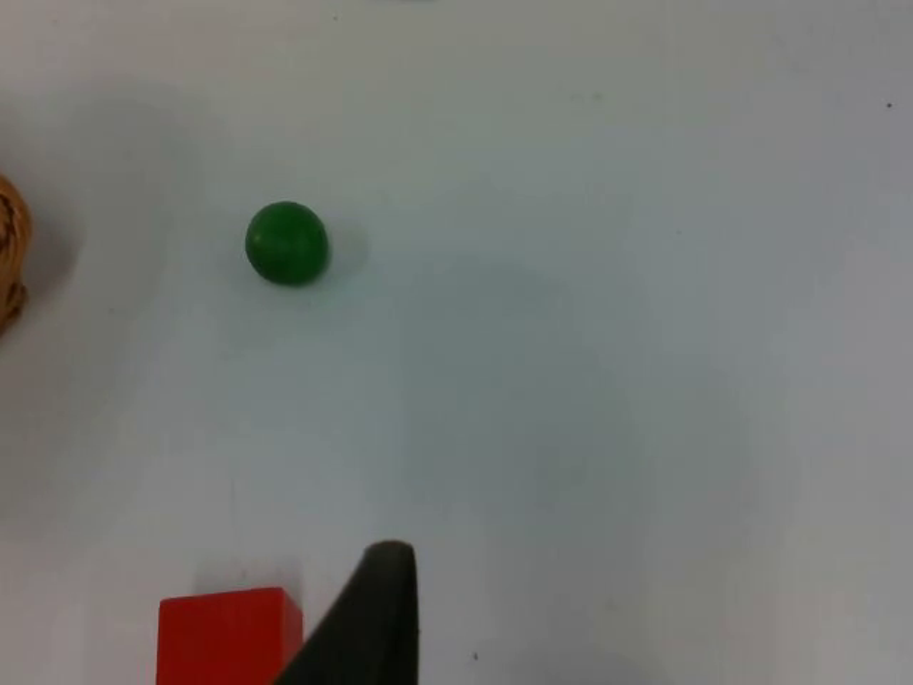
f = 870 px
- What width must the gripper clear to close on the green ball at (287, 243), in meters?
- 0.043m
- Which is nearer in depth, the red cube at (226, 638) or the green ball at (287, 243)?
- That's the red cube.
